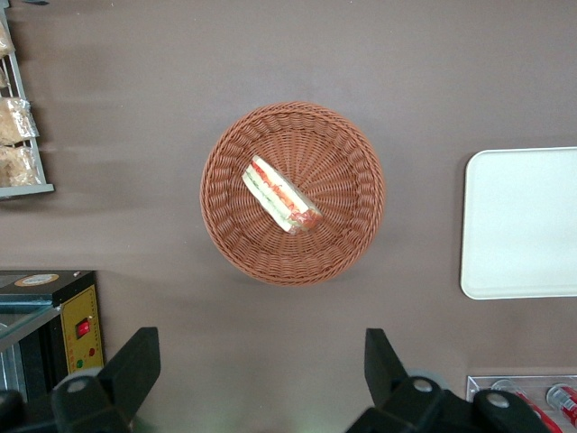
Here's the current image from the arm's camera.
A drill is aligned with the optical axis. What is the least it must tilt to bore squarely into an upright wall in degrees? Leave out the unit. 81
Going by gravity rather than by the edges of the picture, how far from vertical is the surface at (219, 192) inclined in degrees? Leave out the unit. 33
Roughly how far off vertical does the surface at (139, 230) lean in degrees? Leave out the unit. 90
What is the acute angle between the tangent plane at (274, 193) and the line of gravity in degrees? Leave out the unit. 48
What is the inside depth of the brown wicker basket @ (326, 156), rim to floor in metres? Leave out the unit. 0.04
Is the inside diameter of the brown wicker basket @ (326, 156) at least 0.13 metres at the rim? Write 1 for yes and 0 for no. 1
